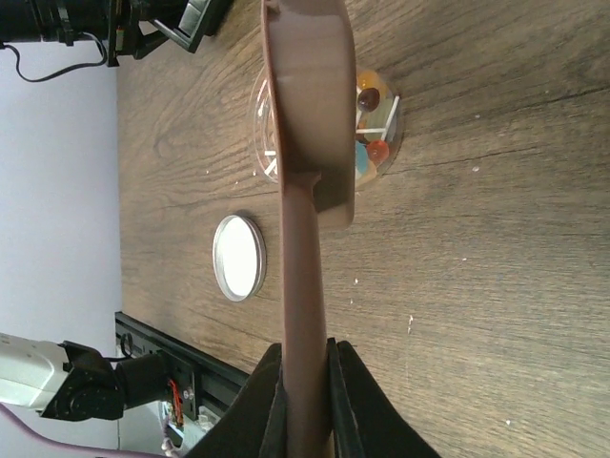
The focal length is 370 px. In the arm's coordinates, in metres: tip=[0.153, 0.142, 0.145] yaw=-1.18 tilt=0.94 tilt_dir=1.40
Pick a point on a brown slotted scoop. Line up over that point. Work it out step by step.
Brown slotted scoop: at (308, 40)
Spot straight below the gripper: (517, 300)
Gap right in the picture ≈ 0.000 m
Gap up in the picture ≈ 0.083 m
Picture right, in the arm's axes = (cos(yaw), sin(yaw)) = (cos(-1.18), sin(-1.18)) = (0.381, -0.925)
Picture up, in the arm's axes = (-sin(yaw), cos(yaw)) = (0.925, 0.381)
Move = gap right × picture right + gap up × picture up = 0.000 × (0.381, -0.925) + 0.083 × (0.925, 0.381) = (0.077, 0.032) m
Goal = tip + move = (0.153, 0.142) + (0.077, 0.032) = (0.230, 0.174) m
Length of the move = √(0.077² + 0.032²) = 0.083 m
Lined up before moving (within 0.02 m)? 0.083 ≥ 0.02, so no
